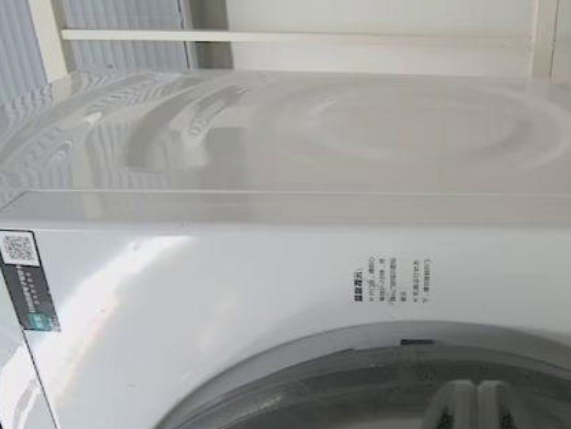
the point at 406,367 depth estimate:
35 centimetres
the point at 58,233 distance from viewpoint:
40 centimetres
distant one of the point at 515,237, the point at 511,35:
the point at 511,35
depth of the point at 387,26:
109 centimetres
